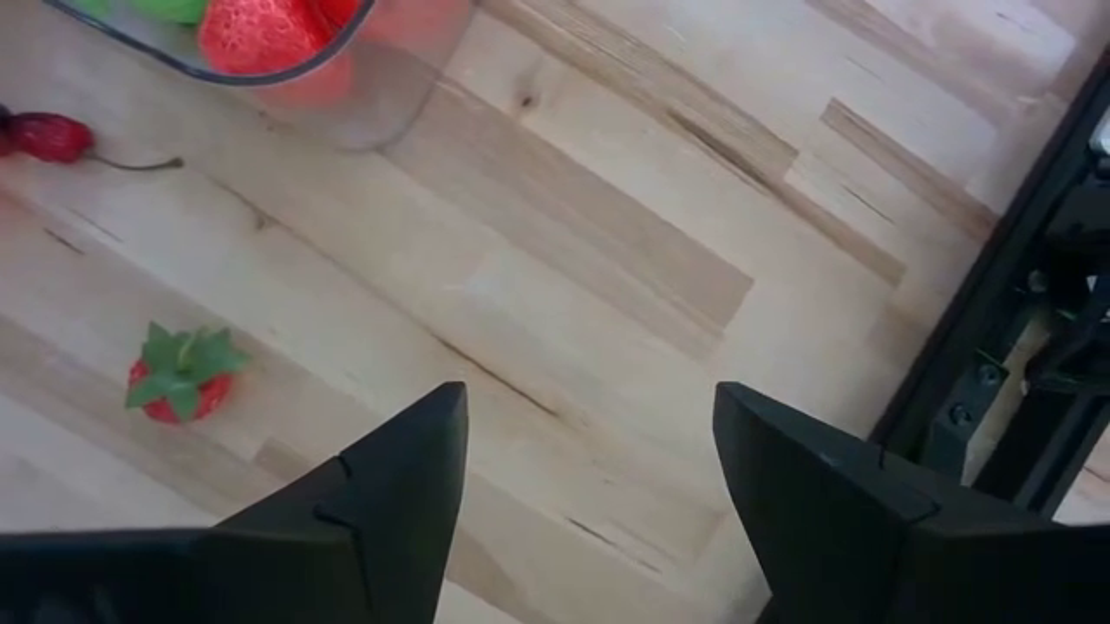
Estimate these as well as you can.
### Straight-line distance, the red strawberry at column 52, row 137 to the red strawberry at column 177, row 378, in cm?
10.4 centimetres

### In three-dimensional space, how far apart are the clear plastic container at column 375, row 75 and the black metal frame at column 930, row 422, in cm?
26.8 centimetres

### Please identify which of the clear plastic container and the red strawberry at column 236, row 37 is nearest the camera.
the red strawberry

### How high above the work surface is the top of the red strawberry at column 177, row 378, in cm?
3.2 centimetres

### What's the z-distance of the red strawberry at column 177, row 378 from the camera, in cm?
19.9 centimetres

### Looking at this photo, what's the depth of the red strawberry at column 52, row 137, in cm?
20.9 centimetres

